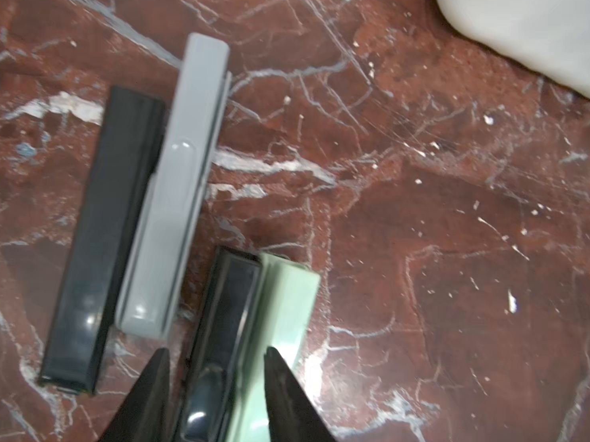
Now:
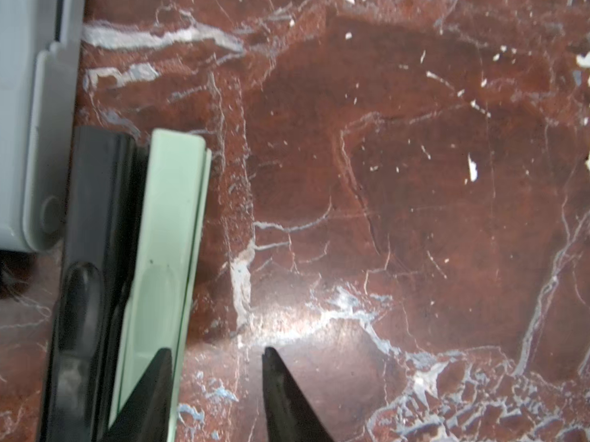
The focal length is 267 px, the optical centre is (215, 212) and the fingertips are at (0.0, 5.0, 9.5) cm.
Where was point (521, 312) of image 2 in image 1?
[548, 433]
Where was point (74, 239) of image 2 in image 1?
[208, 344]
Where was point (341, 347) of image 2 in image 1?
out of view
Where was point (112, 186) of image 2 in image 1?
[247, 306]
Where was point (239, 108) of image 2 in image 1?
[326, 229]
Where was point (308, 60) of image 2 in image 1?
[385, 197]
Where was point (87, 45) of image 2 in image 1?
[212, 164]
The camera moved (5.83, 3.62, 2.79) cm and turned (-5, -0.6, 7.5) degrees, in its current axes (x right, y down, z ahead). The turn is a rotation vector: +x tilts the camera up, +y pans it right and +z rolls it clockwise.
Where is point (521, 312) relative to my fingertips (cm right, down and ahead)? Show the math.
Same point in image 1: (548, 433)
Lens distortion: small, but non-square pixels can throw off triangulation
Depth ≈ 15.2 cm
Right of the camera ≈ 17.5 cm
Down from the camera ≈ 5.4 cm
Offset = (right, down, depth) - fingertips = (17.5, 5.4, 15.2) - (0.0, 5.0, 9.5) = (17.5, 0.4, 5.7) cm
If I closed now, would that point be between the fingertips? no
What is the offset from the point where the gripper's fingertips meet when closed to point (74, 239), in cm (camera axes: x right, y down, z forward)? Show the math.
Same point in image 1: (208, 344)
Lens distortion: small
Without the rotation = (208, 344) rotated by (5, 0.6, -7.5) degrees = (226, 316)
Shift in x = 226 - 74 = 152 px
Pixels from centre = 226 - 215 = 11 px
Depth = (focal length * move right - pixels from centre * move ahead) / shift = (267 * 5.83 - 11 * 2.79) / 152 = (1556.61 - 30.69) / 152 = 1525.92 / 152 = 10.0 cm
Right of the camera = (x - centre x) * depth / focal length = (74 - 215) * 10.0 / 267 = -5.3 cm
Down from the camera = (y - centre y) * depth / focal length = (239 - 212) * 10.0 / 267 = 1.0 cm
Offset = (right, down, depth) - fingertips = (-5.3, 1.0, 10.0) - (0.0, 5.0, 9.5) = (-5.3, -4.0, 0.5) cm
If I closed now, would that point be between the fingertips? no
